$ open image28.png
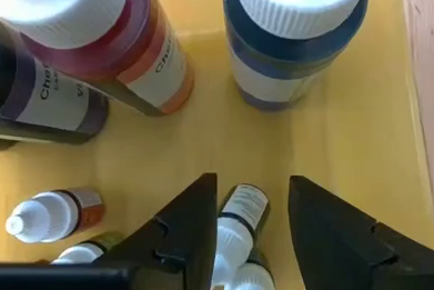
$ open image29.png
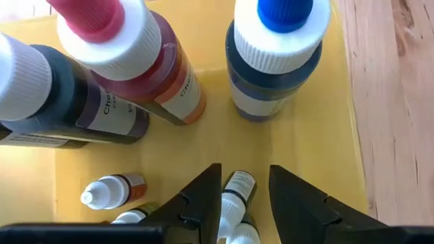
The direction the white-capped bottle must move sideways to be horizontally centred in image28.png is right.
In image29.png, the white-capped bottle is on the left.
